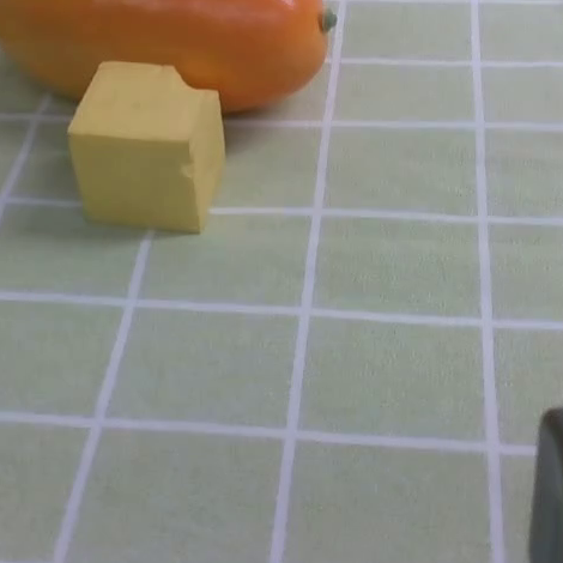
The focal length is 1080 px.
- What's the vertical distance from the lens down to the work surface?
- 216mm.
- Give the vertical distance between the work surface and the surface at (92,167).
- 21mm.
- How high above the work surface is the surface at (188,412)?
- 0mm.
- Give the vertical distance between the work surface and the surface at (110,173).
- 20mm.
